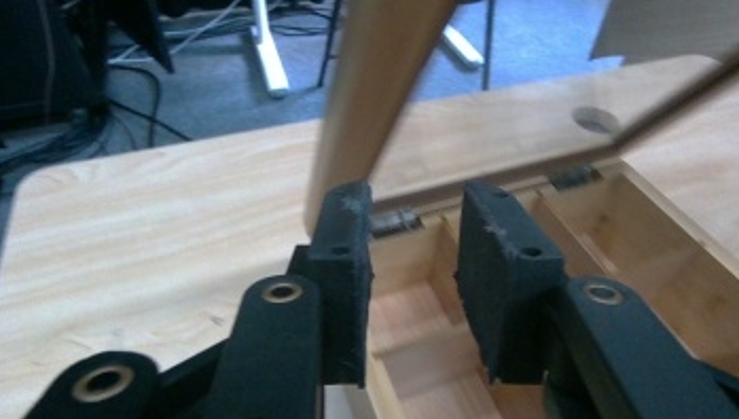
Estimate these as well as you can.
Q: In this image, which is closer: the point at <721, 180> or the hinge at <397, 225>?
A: The hinge at <397, 225>.
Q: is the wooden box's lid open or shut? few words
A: Open, lid raised
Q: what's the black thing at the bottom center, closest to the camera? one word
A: Gripper
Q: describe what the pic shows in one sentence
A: A black two-finger gripper is over an open wooden box with divided compartments on a light wood-grain table, with cables and white metal legs on the blue-grey floor behind.
